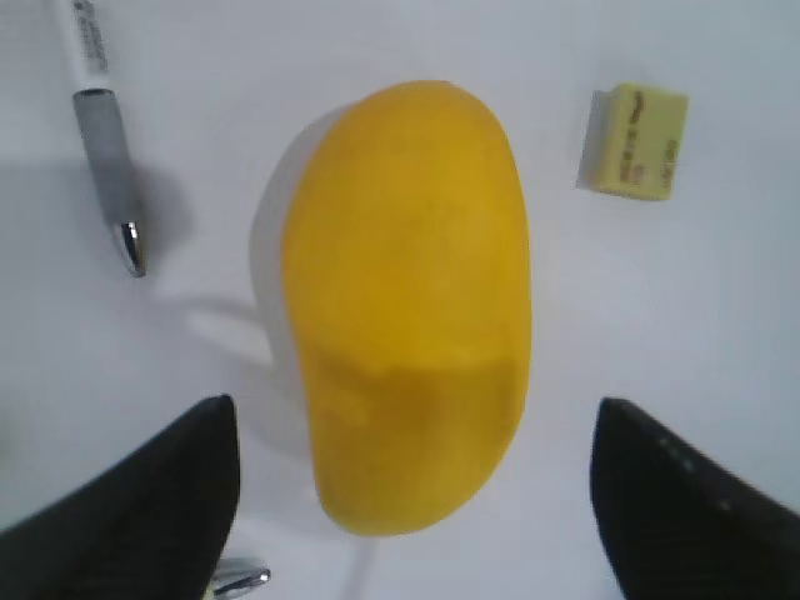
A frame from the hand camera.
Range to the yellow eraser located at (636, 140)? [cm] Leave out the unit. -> 18.3
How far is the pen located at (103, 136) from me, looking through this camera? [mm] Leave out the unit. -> 178
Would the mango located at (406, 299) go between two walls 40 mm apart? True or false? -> false
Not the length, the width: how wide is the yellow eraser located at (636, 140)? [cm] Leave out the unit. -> 2.1
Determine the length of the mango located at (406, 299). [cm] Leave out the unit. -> 11.1
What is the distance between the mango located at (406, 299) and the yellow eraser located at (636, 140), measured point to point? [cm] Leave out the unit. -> 9.2
